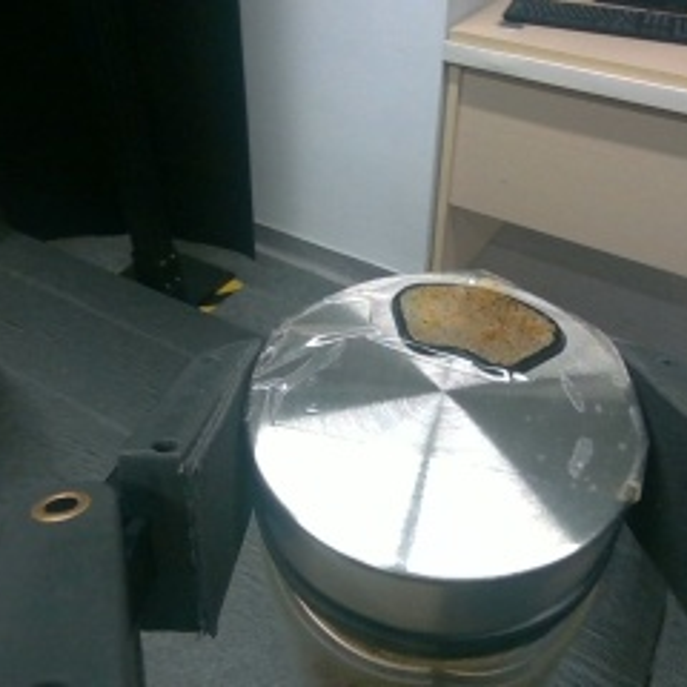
Question: Suppose the lid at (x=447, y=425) gets flicked horizontally so it crosses the whole picture before leaving. Does it go left or right?
Answer: left

Question: Which side of the image, left or right, is farther from the lid?
Answer: left

